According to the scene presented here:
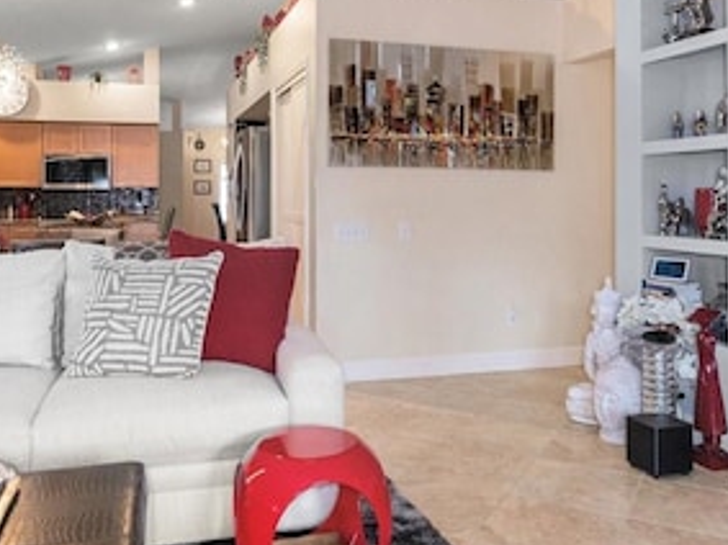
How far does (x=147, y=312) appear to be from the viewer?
262 centimetres

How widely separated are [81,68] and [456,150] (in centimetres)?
643

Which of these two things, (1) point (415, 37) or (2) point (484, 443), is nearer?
(2) point (484, 443)

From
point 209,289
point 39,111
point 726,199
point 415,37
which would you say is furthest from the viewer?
point 39,111

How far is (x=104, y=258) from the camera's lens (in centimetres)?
288

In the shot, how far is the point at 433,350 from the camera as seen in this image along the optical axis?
4.87 metres

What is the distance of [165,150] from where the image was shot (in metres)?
11.8

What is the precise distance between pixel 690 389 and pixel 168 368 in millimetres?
2394

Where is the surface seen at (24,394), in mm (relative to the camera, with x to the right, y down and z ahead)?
(-1094, 383, 2401)

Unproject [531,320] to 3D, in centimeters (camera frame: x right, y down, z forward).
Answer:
(112, 30, 505)

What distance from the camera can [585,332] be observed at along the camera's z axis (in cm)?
516

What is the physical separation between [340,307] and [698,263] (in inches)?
80.9

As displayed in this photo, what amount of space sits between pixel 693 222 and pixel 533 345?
61.9 inches

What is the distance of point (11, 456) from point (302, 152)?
3.14m

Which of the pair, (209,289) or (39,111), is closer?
(209,289)

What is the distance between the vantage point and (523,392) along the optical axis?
4.45 m

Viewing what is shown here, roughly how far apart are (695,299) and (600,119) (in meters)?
1.91

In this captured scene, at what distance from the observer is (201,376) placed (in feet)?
8.46

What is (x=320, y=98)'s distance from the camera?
14.8 feet

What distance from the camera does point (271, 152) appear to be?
6.29m

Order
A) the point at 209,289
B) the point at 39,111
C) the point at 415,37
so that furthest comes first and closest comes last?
the point at 39,111 > the point at 415,37 > the point at 209,289

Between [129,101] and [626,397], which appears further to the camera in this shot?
[129,101]

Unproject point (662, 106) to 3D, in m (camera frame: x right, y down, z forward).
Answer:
(1.54, -0.87, 3.79)
